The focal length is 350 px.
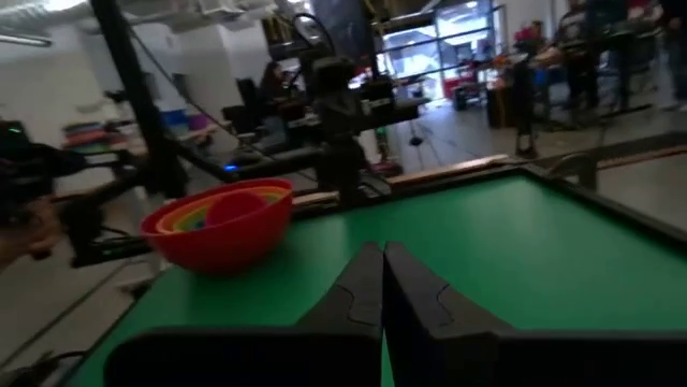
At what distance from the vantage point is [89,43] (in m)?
3.609

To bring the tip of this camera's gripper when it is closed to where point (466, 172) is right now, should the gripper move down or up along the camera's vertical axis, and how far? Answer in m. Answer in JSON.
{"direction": "up", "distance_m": 0.071}

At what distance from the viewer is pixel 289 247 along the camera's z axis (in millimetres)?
626

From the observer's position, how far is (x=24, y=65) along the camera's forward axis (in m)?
3.410

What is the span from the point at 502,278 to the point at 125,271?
3.282 meters

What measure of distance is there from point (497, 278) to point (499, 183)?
350 mm

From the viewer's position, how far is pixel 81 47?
11.859ft

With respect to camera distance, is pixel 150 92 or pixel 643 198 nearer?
pixel 150 92

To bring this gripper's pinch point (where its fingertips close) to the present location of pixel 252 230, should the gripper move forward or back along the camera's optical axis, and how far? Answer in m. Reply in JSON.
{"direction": "forward", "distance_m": 0.399}

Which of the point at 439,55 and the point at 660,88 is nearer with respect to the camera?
the point at 660,88

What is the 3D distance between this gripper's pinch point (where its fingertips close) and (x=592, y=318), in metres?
0.329

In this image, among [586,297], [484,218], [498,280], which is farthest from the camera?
[484,218]

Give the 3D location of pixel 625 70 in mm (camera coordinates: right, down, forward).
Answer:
(3158, -1419, 3922)

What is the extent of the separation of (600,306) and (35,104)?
459.3cm

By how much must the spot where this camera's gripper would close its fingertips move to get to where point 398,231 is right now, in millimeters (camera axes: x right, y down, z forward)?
(77, 43, 488)

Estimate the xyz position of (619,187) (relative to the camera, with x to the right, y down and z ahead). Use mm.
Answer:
(1895, -54, 2400)

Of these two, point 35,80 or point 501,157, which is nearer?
point 501,157

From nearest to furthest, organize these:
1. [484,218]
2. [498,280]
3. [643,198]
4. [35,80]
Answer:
[498,280] → [484,218] → [643,198] → [35,80]

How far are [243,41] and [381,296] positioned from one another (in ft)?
17.853

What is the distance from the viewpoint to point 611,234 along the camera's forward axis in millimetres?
456

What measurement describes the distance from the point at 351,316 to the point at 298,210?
0.708 meters

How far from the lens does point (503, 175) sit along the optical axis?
2.458 ft

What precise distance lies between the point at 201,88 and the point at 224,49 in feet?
2.052

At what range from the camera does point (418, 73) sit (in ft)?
16.557

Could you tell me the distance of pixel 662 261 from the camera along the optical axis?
15.25 inches

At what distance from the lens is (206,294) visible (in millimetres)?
529

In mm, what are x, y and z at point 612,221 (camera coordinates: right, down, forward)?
(374, 37, 487)
